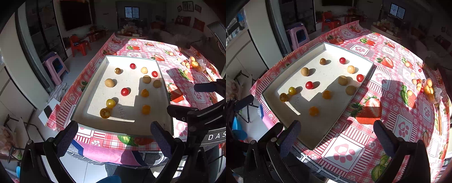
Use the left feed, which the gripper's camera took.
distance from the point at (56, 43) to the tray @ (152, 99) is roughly 1983 millimeters
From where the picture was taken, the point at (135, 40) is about 597 millimeters away.
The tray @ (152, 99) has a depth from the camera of 214 millimeters.
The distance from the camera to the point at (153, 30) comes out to 2168 millimeters.
